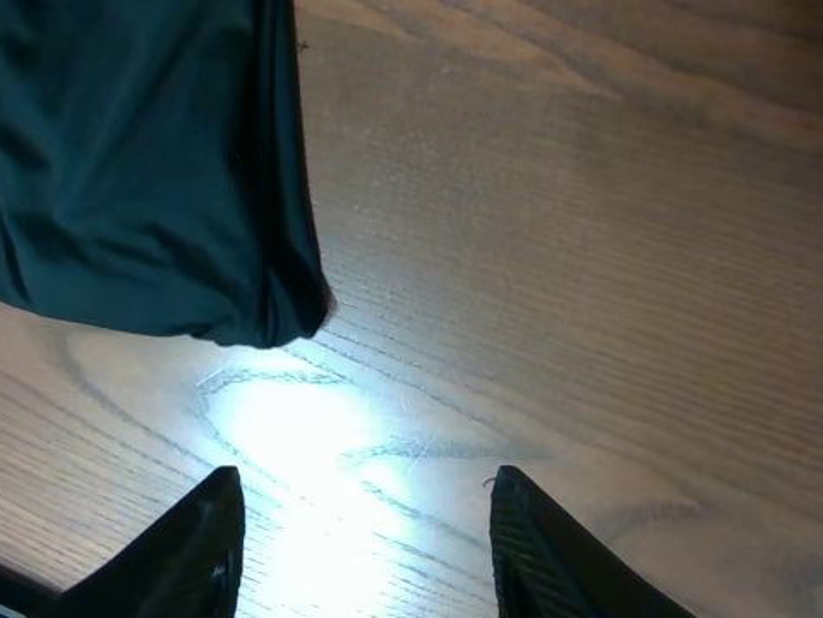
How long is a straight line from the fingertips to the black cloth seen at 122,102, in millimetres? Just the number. 292
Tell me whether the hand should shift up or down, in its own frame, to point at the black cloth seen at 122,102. up
